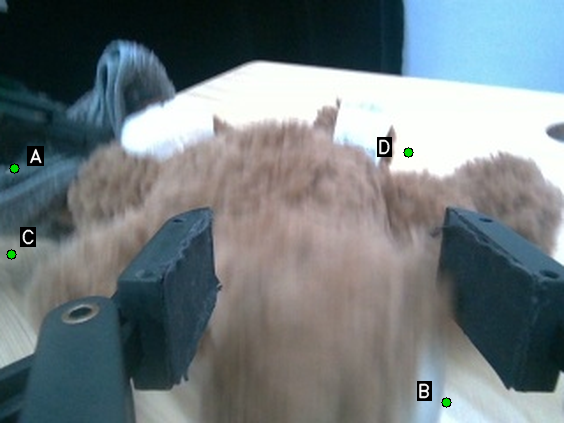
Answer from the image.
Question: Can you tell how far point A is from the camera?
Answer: 268 millimetres

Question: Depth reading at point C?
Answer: 361 millimetres

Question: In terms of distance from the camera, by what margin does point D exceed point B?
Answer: 195 millimetres

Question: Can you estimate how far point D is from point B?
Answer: 251 millimetres

